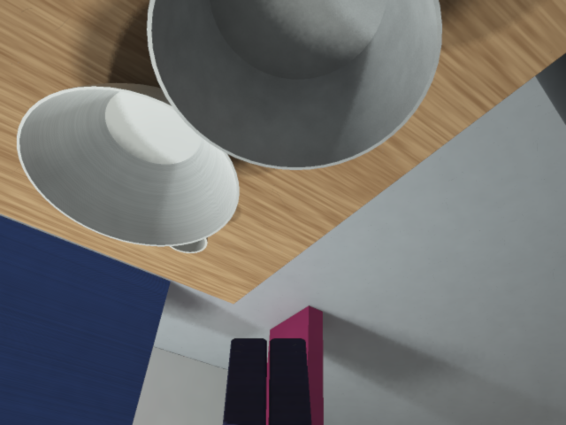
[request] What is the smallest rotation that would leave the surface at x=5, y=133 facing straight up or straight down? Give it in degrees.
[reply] 0
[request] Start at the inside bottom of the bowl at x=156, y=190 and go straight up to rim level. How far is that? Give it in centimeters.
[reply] 6.9
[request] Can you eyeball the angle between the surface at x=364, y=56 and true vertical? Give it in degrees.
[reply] 13
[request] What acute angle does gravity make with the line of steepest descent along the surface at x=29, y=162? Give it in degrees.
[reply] 24
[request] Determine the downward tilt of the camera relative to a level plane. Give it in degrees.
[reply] 42
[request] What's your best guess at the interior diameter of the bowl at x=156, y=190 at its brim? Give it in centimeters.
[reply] 17.1
